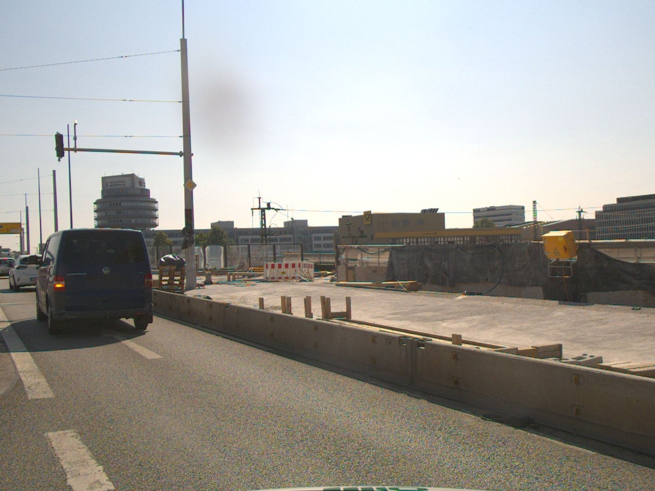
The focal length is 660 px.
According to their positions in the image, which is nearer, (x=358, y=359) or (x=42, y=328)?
(x=358, y=359)

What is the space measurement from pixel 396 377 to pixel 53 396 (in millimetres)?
3826

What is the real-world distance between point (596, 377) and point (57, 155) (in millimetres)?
23562

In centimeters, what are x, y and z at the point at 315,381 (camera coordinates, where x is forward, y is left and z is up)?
(786, 14, -153)

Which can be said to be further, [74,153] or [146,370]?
[74,153]

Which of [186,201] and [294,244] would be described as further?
[294,244]

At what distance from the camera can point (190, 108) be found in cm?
2778

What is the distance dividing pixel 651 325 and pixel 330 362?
6.41 metres

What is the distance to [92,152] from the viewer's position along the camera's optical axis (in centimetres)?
2583

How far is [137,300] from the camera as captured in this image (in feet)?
40.0

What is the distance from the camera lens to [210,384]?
7.84 metres

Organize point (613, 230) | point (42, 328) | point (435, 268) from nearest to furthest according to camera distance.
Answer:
point (42, 328) → point (613, 230) → point (435, 268)

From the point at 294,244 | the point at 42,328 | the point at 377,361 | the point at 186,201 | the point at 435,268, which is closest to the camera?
the point at 377,361

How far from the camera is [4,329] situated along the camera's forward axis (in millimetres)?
14064

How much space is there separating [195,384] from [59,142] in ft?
65.6

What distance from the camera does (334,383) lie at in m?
7.73

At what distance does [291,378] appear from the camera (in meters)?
8.06

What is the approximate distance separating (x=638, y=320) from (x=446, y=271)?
9.40 meters

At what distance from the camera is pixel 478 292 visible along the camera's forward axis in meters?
18.8

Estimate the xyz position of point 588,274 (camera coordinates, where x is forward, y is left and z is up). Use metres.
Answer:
(16.67, -6.63, -0.70)

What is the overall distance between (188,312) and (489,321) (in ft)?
21.3

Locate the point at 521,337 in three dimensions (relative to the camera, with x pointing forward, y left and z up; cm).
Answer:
(1144, -338, -153)

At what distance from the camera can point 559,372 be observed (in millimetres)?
5648
